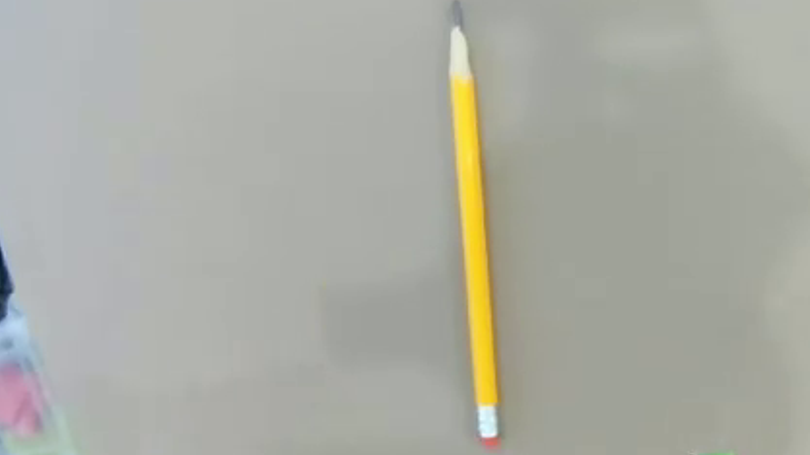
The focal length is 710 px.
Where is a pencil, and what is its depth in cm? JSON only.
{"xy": [457, 53], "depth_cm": 22.6}
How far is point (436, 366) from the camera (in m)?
0.264
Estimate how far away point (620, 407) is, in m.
0.256
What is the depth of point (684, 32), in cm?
21.6
